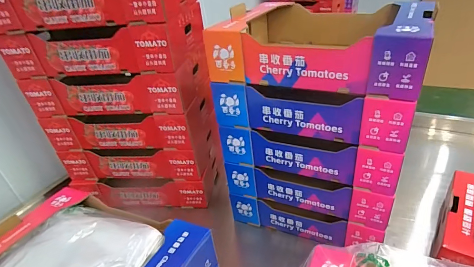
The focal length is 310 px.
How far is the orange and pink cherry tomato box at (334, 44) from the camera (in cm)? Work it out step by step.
Edges: (205, 50), (431, 50)
Actual span ~ 46.9 cm
Span in pixels = 431 - 205 = 226 px
Distance = focal length * actual span / span in pixels = 310 * 46.9 / 226 = 64.3 cm
